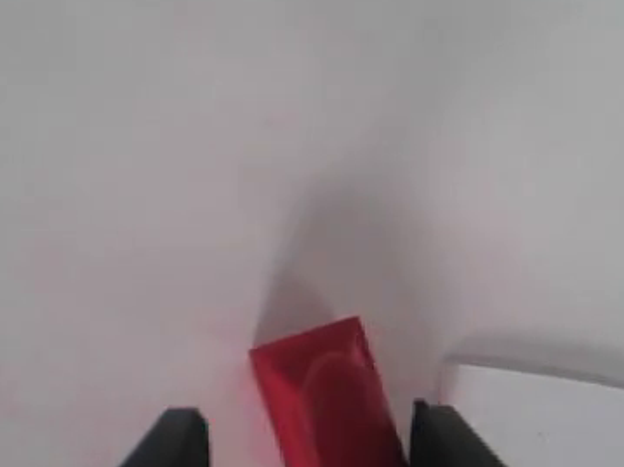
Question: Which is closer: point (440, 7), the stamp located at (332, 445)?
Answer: The stamp located at (332, 445)

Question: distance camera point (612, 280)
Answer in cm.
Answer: 19.6 centimetres

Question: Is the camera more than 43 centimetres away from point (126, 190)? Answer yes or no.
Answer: No

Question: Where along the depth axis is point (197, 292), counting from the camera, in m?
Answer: 0.170 metres

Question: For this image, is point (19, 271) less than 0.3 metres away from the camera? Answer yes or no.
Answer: Yes

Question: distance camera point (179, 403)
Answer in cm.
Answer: 16.3 centimetres

